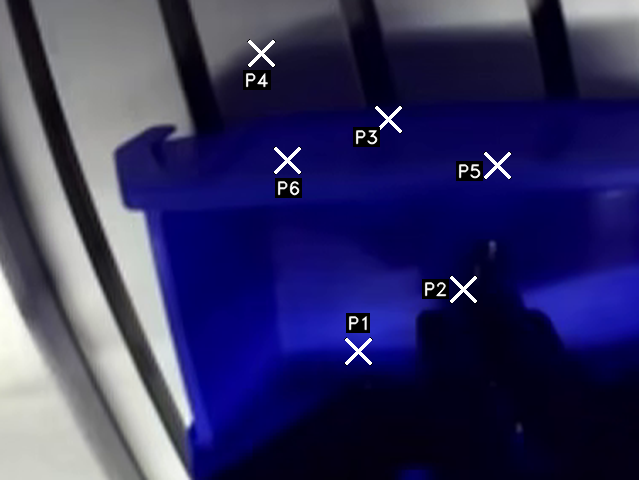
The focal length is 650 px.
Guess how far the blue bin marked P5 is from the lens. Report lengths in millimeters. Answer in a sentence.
The range from the camera to the blue bin marked P5 is 108 mm.
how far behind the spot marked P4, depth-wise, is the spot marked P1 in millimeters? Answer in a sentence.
The extra depth of the spot marked P1 over the spot marked P4 is 28 mm.
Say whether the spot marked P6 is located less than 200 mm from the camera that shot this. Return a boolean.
true
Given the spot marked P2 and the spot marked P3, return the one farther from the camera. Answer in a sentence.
Seen from the camera, of the spot marked P2 and the spot marked P3 the further one is the spot marked P2.
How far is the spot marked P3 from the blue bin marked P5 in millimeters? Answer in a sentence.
The spot marked P3 and the blue bin marked P5 sit about 56 mm from each other.
